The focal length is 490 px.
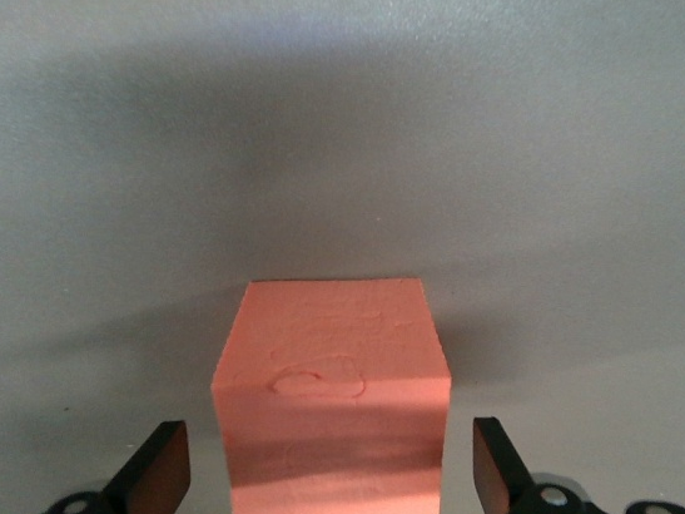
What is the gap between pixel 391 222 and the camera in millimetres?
165

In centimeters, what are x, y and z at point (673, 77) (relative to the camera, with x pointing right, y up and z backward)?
(10.3, 5.6, -14.4)

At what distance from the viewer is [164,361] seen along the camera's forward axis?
190 mm

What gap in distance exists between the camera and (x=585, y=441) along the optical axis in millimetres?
201

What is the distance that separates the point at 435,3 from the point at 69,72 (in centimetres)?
11.2

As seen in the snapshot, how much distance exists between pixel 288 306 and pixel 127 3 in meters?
0.102

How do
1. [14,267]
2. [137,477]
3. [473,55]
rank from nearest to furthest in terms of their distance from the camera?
[137,477], [473,55], [14,267]

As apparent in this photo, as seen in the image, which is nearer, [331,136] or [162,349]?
[331,136]

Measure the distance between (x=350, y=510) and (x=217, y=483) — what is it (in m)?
0.097

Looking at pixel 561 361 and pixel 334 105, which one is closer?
pixel 334 105

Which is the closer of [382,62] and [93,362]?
[382,62]

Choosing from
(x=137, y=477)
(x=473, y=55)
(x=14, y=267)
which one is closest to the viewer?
(x=137, y=477)

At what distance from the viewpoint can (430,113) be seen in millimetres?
151

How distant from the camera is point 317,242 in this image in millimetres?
170

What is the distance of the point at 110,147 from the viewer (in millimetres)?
158

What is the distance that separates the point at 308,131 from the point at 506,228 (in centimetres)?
7.5

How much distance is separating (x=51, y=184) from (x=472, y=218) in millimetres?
141

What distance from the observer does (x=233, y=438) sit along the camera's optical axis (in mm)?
131

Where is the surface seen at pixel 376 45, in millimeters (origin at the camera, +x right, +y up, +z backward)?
(10, 63, -144)

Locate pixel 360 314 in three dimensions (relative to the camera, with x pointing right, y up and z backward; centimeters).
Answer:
(0.6, -1.8, -15.4)

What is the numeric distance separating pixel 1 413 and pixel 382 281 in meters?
0.164

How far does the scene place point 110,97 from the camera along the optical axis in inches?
5.97

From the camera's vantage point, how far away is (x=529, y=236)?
0.166m
